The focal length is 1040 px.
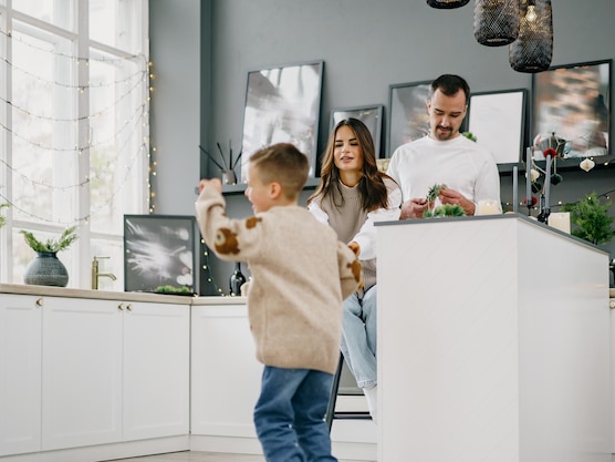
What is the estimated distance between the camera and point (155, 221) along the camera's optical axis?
6270 mm

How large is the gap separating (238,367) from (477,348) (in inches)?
106

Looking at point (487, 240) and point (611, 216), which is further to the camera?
point (611, 216)

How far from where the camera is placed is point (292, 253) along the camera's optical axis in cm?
281

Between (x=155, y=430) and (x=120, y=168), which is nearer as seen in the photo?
(x=155, y=430)

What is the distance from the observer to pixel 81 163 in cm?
613

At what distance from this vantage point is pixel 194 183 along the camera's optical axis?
653cm

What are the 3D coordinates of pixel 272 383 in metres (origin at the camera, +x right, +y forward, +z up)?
(-0.09, 2.82, -0.41)

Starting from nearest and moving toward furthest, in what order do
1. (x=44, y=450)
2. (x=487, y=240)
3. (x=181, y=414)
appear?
1. (x=487, y=240)
2. (x=44, y=450)
3. (x=181, y=414)

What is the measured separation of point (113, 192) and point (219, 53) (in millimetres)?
1132

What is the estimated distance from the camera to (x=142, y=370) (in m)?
5.46

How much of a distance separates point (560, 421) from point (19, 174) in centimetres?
342

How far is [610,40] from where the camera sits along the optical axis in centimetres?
554

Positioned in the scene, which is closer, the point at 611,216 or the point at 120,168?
the point at 611,216

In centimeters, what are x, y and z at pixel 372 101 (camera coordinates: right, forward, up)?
(38, 614, 76)

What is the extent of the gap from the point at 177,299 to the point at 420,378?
9.02 feet

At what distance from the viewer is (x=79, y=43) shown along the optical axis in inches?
243

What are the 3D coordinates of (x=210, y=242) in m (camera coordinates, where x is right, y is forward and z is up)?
(-0.25, 2.73, -0.03)

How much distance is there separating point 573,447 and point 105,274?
3.03 meters

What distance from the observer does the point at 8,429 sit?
4.60m

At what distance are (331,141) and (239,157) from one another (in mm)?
2698

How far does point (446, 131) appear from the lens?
408 centimetres

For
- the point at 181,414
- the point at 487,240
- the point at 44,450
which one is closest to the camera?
the point at 487,240
